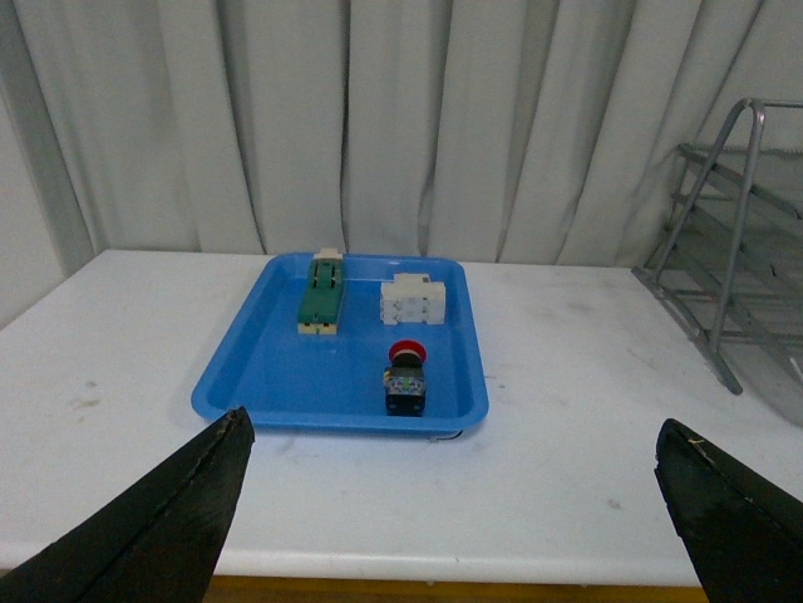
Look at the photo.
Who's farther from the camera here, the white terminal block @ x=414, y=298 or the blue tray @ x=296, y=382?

white terminal block

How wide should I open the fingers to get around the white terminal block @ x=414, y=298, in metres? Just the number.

0.073

